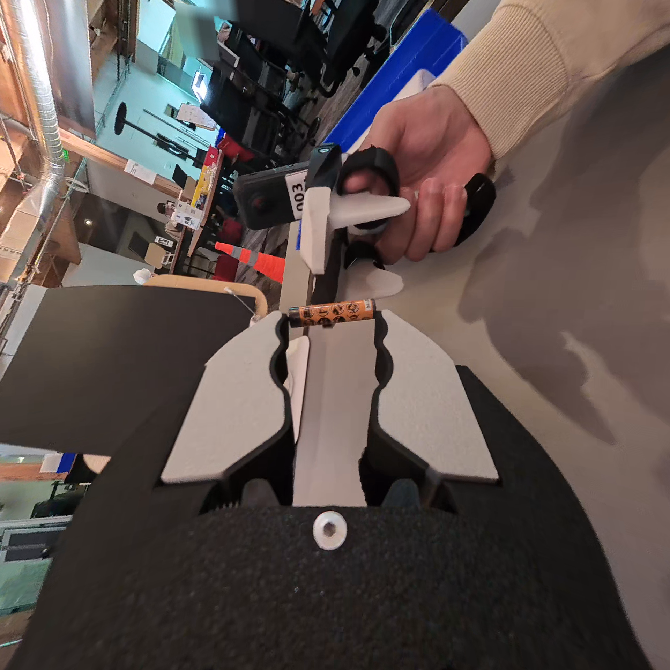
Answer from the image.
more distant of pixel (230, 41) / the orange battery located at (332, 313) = Pixel (230, 41).
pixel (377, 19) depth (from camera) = 2.40 m.
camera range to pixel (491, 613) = 0.04 m.
